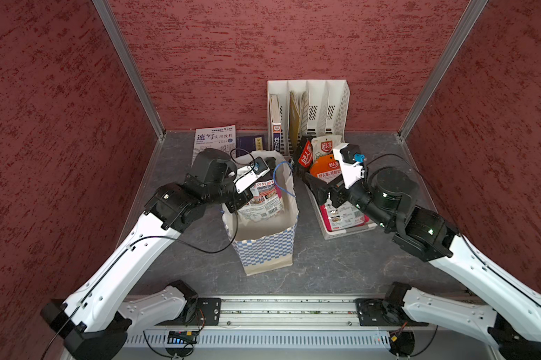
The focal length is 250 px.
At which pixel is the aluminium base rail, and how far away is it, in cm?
(239, 314), 76.5 cm
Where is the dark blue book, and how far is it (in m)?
(243, 144), 1.171 m
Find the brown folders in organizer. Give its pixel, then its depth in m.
(298, 111), 0.986 m
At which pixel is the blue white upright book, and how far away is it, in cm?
(276, 118), 93.4 cm
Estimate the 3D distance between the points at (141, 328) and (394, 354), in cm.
65.7
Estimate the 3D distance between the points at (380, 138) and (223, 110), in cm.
75.8
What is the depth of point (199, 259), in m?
0.856
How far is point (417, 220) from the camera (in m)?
0.467
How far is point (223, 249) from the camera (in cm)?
49.2
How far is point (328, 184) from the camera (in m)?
0.533
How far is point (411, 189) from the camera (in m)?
0.428
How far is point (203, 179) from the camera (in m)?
0.480
